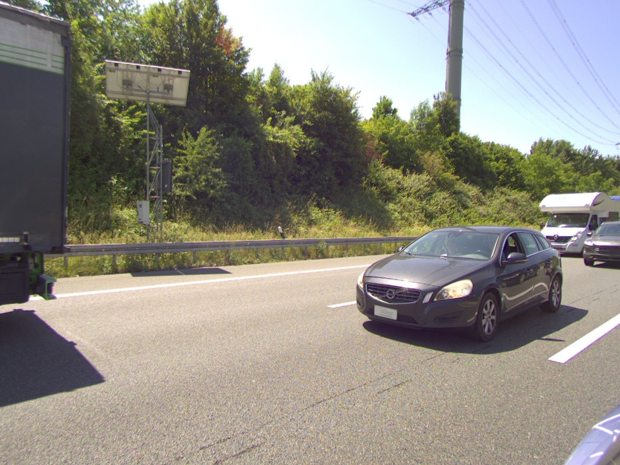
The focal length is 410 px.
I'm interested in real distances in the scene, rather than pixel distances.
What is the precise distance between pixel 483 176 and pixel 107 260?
1920 inches

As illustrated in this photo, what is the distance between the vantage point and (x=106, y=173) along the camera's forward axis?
16912 millimetres

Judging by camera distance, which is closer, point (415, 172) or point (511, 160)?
point (415, 172)

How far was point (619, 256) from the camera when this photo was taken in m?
15.5

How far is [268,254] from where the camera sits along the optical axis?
1607 centimetres

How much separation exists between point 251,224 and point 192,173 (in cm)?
382

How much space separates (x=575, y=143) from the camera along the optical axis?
79.8 metres

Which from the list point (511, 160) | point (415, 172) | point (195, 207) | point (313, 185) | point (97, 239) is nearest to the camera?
point (97, 239)

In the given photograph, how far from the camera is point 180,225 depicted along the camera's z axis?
16.4 meters

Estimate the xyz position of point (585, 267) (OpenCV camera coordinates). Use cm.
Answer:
(924, 113, 1486)

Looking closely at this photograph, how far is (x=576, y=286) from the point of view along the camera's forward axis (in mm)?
10271

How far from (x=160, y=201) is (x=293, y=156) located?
447 inches

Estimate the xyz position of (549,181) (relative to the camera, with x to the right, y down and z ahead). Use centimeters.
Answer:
(3057, -634, 5572)

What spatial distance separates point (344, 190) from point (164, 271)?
65.0 feet

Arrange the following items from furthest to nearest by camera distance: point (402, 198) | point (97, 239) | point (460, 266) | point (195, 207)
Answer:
point (402, 198) > point (195, 207) > point (97, 239) > point (460, 266)

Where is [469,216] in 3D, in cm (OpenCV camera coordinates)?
(1338, -129, 3614)

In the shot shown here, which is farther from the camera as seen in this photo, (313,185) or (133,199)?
(313,185)

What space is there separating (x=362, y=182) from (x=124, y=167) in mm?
19280

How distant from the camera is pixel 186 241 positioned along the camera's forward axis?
14.4 meters

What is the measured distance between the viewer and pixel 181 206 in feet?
57.4

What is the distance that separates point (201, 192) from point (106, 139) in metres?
4.80

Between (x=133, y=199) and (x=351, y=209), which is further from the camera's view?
(x=351, y=209)

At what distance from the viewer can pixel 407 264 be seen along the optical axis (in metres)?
5.84
